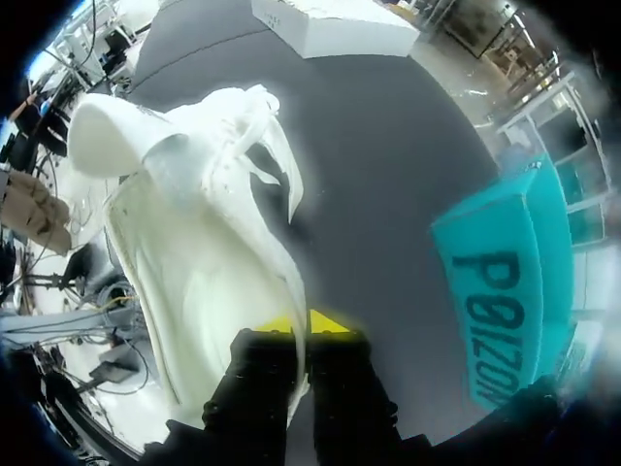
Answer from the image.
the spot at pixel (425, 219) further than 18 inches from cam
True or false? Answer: false
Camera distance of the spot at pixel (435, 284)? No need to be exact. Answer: about 24 centimeters
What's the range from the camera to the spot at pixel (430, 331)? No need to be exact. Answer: about 23 centimeters
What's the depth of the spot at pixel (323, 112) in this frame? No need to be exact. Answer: about 27 centimeters
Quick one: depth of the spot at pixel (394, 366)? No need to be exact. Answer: about 22 centimeters
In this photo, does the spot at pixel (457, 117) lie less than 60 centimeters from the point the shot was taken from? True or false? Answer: true
